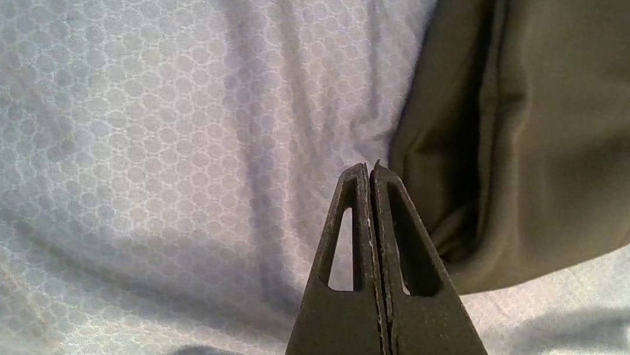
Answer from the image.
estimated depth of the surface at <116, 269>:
16.9 centimeters.
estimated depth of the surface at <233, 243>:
18.3 centimeters.
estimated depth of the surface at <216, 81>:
16.8 centimeters.
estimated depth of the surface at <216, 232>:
18.0 centimeters.
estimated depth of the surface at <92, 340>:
16.3 centimeters.
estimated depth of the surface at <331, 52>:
19.1 centimeters.
